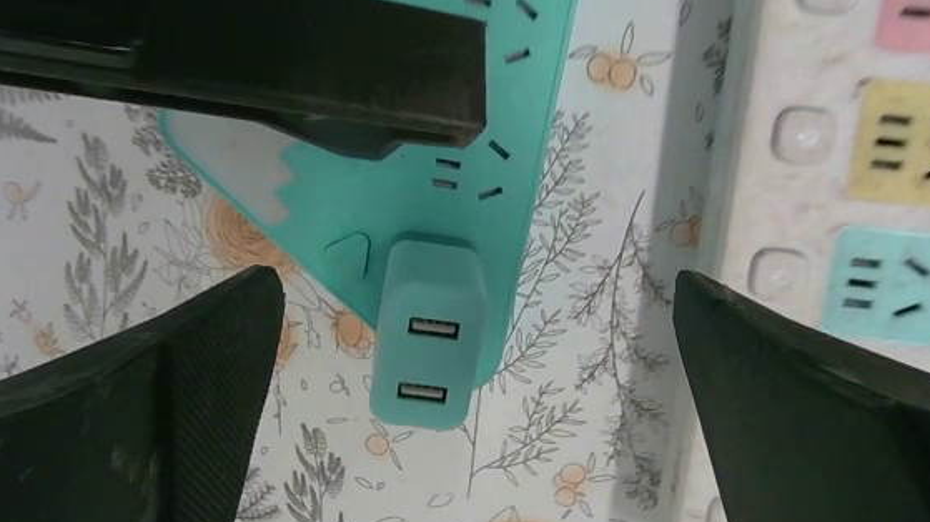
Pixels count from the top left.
**Question:** Determine the left-right offset of the floral table cover at (584, 449) from the fingertips. In inches, please.
**Answer:** right: 1.7

**Question:** If the gripper were to line up with the teal USB plug at (428, 336), would it shift left or right?
**Answer:** left

**Question:** How far should I advance the hand so its fingertips are level with the floral table cover at (584, 449) in inches?
**Answer:** 0.2

**Question:** Question for the scene: gripper goes 2 inches ahead in its facing direction — is the white power strip at (809, 50) still beyond it? True or false?
**Answer:** true

**Question:** Looking at the image, is the white power strip at (809, 50) situated on the gripper's left or right?
**Answer:** right

